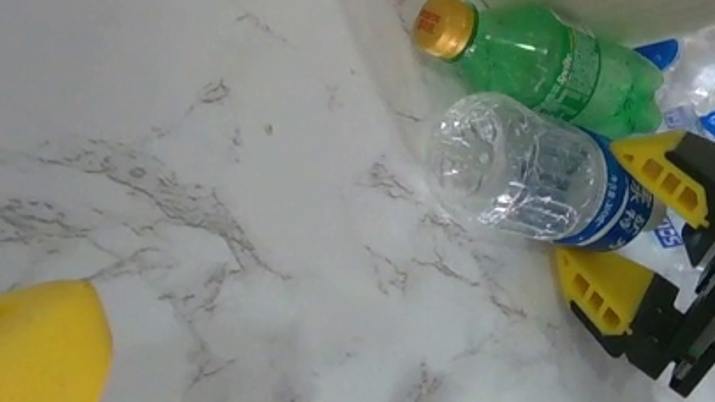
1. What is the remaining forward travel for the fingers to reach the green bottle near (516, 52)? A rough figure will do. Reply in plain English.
25 centimeters or so.
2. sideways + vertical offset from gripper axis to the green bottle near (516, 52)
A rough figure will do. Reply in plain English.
It's 3 centimeters to the right and 8 centimeters down.
